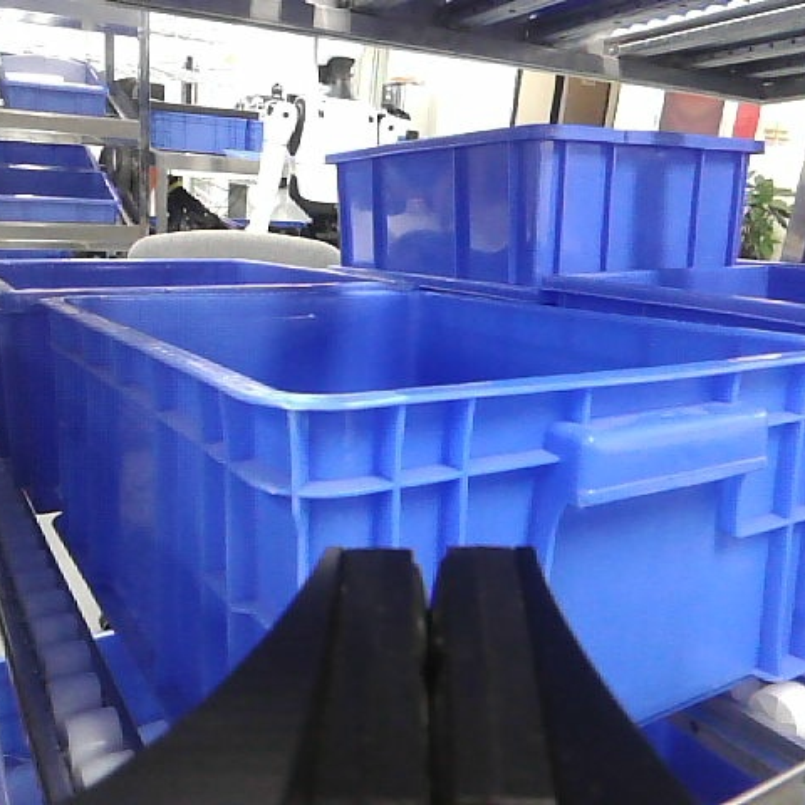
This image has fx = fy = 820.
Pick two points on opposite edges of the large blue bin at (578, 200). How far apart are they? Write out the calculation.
True span ~ 49.9 cm
Edge pixels: (340, 228), (745, 181)
Apparent span = sqrt((745 - 340)**2 + (228 - 181)**2) = 408 px
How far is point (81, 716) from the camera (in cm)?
38.6
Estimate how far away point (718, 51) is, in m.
1.256
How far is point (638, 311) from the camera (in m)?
0.707
